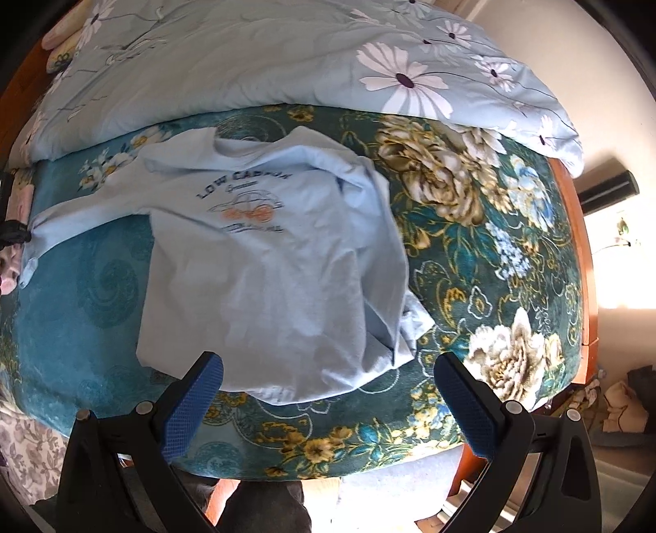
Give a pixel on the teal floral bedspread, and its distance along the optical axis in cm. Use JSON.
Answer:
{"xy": [471, 229], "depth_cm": 36.1}

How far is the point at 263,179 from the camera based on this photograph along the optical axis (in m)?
0.313

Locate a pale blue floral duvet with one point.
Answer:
(246, 58)

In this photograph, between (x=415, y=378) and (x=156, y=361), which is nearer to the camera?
(x=156, y=361)

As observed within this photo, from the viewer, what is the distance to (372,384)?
30.1 centimetres

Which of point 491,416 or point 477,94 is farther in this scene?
point 477,94

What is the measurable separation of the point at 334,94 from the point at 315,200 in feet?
0.672

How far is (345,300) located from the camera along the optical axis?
30.3cm

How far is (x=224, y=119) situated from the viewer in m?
0.324

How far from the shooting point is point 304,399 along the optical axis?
0.901ft

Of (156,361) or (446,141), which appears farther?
(446,141)

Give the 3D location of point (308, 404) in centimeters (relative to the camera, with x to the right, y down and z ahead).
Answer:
(-2.4, 15.3, 28.6)

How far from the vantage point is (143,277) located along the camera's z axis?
0.898 feet

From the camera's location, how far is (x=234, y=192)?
307 mm

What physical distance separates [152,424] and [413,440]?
358 mm

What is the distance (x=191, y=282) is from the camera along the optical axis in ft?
0.927

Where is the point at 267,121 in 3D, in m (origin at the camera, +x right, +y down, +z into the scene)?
(-0.096, -0.253, 0.335)

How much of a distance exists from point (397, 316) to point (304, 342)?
0.360 feet

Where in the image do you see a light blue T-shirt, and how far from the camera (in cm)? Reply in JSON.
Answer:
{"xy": [263, 262], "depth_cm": 29.8}

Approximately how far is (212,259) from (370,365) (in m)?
0.227
